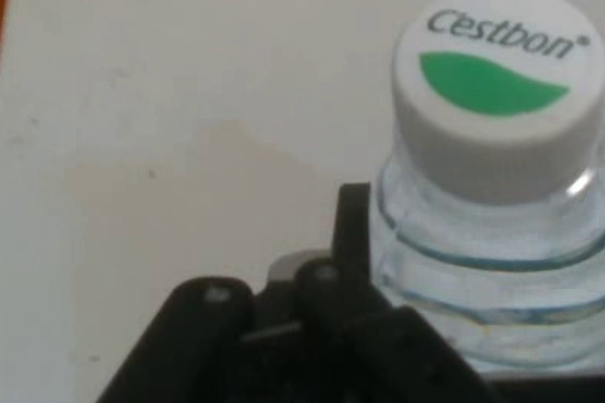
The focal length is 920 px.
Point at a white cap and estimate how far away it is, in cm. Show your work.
Position in the image: (499, 66)
Endpoints: (394, 93), (604, 93)
Span in pixels = 604 - 394 = 210 px
Physical span: about 3.1 cm
Depth = focal length * physical span / span in pixels = 920 * 3.1 / 210 = 13.6 cm
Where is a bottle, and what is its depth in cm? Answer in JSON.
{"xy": [506, 225], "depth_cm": 14.8}
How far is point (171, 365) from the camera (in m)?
0.117
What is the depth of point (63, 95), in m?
0.510
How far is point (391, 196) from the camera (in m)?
0.160
